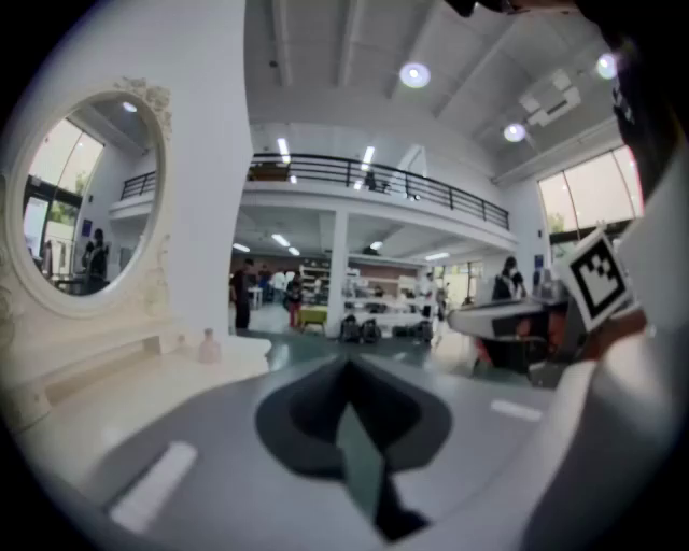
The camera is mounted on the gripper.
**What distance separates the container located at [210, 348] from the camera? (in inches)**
Roughly 15.3 inches

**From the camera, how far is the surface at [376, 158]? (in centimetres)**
Roughly 450.5 centimetres

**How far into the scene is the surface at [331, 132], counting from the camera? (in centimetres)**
Roughly 369.8 centimetres

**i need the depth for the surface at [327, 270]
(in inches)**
Roughly 241.5 inches

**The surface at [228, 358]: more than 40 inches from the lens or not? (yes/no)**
No

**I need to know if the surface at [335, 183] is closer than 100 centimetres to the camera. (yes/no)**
No

